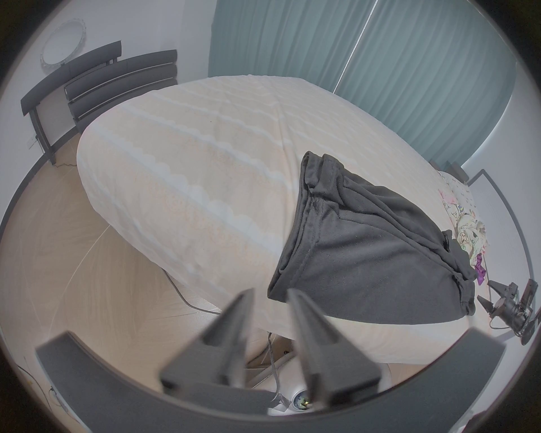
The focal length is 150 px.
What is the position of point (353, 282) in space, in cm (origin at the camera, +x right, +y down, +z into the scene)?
(7.2, 5.7, 10.9)

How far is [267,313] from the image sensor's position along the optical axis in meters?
0.125

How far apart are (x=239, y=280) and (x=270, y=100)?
1.350 feet

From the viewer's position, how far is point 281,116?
26.7cm

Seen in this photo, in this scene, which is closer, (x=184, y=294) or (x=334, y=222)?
(x=334, y=222)

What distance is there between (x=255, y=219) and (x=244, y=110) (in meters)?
0.257

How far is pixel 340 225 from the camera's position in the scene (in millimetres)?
138

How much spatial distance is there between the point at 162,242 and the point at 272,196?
126mm

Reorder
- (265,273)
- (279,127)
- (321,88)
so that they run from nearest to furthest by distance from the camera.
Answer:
(265,273)
(279,127)
(321,88)

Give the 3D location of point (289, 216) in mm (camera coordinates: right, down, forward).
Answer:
(20, 0, 146)

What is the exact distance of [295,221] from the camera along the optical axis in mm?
137

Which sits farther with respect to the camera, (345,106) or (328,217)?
(345,106)

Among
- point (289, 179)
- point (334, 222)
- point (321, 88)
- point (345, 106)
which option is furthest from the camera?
point (321, 88)

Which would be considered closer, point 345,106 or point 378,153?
point 378,153

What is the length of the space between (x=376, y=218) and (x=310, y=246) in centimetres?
10.8

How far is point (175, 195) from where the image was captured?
128mm

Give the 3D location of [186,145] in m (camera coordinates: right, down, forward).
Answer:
(-0.108, -0.091, 0.163)

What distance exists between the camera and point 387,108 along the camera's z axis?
0.992 m

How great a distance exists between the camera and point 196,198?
131mm

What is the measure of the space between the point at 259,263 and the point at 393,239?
164mm

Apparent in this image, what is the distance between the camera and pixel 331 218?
0.457 ft

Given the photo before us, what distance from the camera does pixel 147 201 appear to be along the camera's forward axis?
0.406 ft
